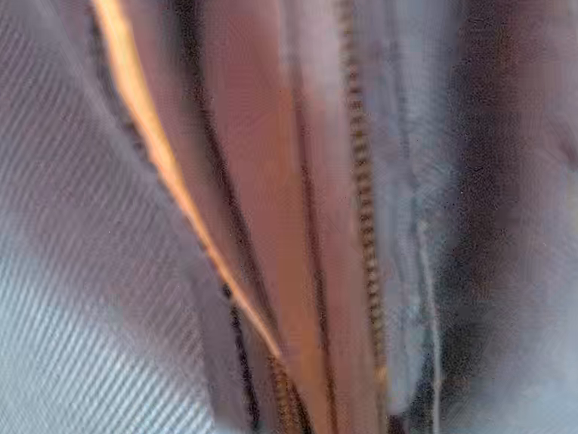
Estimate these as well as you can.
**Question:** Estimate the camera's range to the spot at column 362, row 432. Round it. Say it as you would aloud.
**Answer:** eight centimetres

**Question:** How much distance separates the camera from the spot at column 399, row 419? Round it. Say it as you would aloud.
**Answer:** nine centimetres

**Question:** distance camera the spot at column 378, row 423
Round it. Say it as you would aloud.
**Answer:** eight centimetres

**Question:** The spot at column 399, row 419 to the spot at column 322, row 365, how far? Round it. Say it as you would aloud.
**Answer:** two centimetres

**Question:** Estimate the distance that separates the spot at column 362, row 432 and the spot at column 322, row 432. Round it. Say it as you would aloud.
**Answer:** one centimetre

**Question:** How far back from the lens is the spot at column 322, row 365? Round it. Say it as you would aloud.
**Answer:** nine centimetres

